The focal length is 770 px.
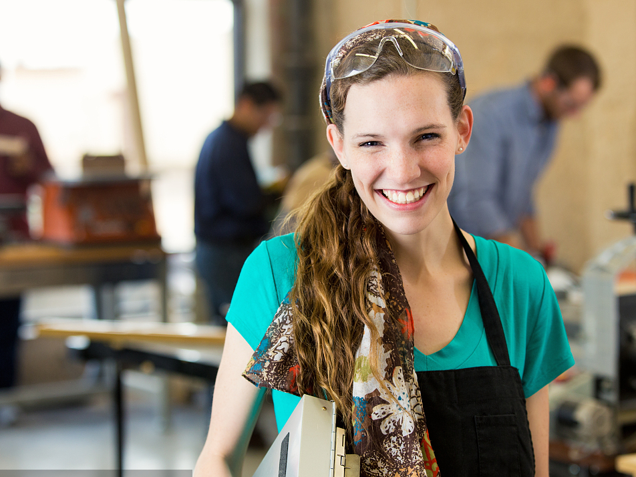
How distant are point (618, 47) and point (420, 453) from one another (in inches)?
179

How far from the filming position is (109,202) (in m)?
4.29

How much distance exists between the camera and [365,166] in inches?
40.4

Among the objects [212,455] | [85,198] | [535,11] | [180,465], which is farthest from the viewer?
[535,11]

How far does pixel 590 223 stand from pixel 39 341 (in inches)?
145

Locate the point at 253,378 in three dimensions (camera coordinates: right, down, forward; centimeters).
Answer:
(-8, 18, 98)

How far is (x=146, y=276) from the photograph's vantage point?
177 inches

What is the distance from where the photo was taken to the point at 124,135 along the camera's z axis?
231 inches

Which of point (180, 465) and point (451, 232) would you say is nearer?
point (451, 232)

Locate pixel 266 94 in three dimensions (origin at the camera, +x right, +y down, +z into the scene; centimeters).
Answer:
(-28, -79, 421)

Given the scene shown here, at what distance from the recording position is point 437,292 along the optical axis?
117cm

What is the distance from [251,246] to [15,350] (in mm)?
1612

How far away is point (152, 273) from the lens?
4519 millimetres

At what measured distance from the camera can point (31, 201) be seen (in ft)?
16.3

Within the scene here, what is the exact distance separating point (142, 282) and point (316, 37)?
2.82 m

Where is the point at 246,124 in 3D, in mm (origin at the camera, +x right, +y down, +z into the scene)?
(-394, -624, 4219)

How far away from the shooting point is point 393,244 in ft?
3.85

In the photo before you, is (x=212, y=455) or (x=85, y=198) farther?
(x=85, y=198)

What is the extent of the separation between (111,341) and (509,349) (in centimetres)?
155

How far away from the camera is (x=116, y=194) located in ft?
14.1

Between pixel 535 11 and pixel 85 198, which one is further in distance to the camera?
pixel 535 11

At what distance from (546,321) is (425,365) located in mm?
239

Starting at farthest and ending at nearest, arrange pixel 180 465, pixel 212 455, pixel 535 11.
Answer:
pixel 535 11
pixel 180 465
pixel 212 455
